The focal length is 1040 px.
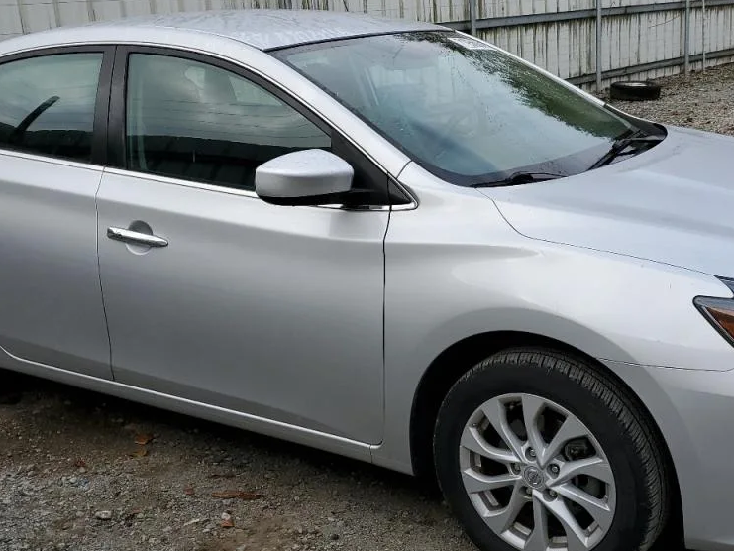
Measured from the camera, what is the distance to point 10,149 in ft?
13.8

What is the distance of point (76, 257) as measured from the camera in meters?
3.88

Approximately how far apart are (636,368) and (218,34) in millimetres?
1980

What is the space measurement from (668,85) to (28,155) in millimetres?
13519

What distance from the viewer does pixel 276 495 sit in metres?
3.80

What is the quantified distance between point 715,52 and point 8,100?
51.6ft

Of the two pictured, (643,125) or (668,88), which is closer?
(643,125)

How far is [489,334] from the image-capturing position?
9.86 feet

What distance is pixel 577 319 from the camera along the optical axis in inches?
109

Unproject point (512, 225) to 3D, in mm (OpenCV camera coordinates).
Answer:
(420, -144, 2995)

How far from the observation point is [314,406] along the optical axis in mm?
3422

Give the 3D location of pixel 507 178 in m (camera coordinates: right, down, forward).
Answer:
(0.45, -0.31, 3.30)

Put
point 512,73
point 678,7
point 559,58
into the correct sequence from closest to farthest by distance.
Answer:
point 512,73 < point 559,58 < point 678,7

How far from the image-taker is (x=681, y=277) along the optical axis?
2.72 meters

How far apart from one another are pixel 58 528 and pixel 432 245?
1.69 meters

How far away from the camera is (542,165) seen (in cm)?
345

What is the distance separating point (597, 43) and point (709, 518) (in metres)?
12.4

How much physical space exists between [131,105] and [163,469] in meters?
1.38

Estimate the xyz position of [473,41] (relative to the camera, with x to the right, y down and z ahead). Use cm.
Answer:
(45, -98, 440)

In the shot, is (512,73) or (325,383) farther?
(512,73)

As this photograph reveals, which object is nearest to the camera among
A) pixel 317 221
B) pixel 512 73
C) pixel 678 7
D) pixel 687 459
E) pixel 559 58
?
pixel 687 459

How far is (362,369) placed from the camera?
3258mm
